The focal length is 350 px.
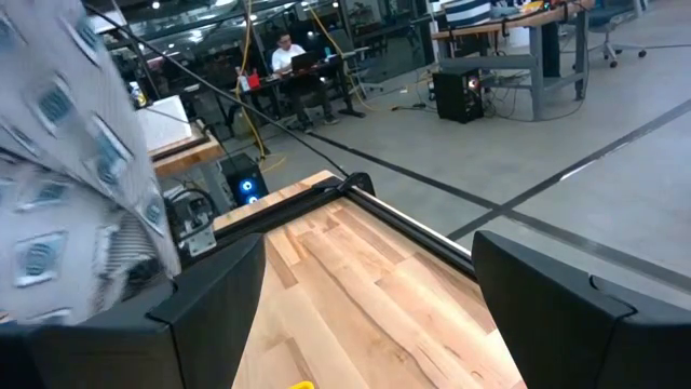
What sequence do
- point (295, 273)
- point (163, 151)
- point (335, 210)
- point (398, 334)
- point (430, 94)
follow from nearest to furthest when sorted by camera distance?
point (398, 334), point (295, 273), point (335, 210), point (163, 151), point (430, 94)

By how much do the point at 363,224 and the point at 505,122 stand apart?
3.04 metres

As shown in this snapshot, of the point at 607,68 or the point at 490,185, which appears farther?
the point at 607,68

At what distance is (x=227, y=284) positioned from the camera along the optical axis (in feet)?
0.25

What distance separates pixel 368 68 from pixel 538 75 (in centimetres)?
251.5

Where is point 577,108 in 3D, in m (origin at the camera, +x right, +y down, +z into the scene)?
(2.053, -0.760, 3.060)

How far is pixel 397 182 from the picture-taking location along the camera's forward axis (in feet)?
9.05

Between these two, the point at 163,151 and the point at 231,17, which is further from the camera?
the point at 231,17

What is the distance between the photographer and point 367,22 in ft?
15.68

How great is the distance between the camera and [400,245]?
0.57 metres

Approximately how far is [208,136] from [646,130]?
2870 millimetres

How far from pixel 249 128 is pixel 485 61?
3.01 metres

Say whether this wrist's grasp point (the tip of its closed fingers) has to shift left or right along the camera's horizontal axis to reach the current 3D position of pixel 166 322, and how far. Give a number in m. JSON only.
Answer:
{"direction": "left", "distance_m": 0.039}

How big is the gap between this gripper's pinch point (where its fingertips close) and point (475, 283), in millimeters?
394

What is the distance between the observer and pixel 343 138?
13.460 feet

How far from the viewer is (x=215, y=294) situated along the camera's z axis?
0.07 meters

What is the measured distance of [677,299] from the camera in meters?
1.30

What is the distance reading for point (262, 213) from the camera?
782 mm

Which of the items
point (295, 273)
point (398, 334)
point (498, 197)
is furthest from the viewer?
point (498, 197)

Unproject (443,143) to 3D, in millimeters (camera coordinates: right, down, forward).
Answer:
(909, -474, 3202)

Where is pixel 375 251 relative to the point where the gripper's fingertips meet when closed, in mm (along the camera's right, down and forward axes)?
(42, 73, 467)

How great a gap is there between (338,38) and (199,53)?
1.82 metres

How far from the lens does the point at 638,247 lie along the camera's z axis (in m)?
1.56

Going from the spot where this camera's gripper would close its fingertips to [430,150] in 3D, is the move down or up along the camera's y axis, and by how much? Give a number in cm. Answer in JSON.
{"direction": "up", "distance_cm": 41.4}

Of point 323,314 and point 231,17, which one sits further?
point 231,17

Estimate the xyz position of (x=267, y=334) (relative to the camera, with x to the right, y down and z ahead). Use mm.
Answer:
(-102, 187, 472)

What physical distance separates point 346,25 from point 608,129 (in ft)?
10.98
